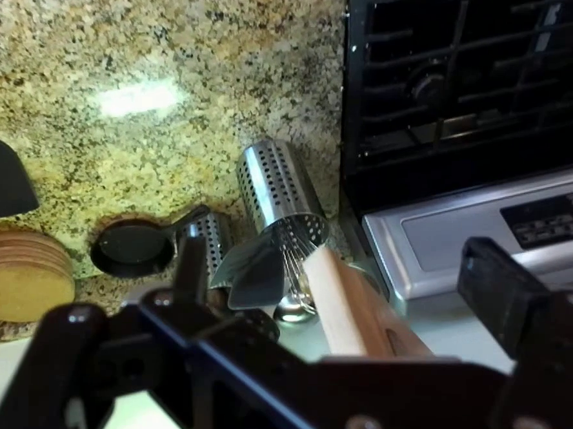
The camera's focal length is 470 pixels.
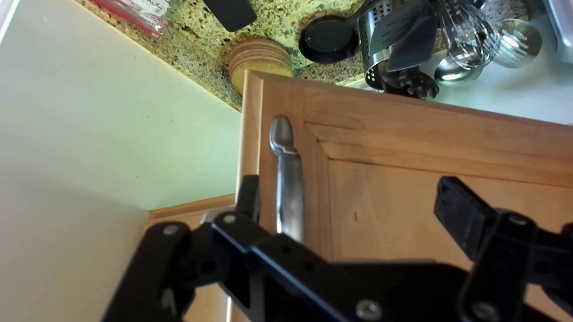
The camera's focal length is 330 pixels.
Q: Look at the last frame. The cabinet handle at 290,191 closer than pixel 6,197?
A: Yes.
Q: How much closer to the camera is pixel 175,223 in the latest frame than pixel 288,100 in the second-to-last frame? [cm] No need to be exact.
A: 69
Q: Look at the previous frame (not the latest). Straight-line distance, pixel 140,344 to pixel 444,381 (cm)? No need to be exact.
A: 7
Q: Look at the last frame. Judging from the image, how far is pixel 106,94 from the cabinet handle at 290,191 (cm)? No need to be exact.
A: 69
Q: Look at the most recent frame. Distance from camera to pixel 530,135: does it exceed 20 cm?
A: Yes.
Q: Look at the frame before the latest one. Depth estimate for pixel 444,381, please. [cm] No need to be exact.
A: 9
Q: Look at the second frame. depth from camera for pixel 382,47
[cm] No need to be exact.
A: 59
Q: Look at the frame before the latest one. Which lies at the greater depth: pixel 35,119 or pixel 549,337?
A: pixel 35,119
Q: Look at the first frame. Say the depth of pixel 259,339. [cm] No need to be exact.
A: 9
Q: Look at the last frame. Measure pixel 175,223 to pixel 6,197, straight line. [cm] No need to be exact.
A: 58
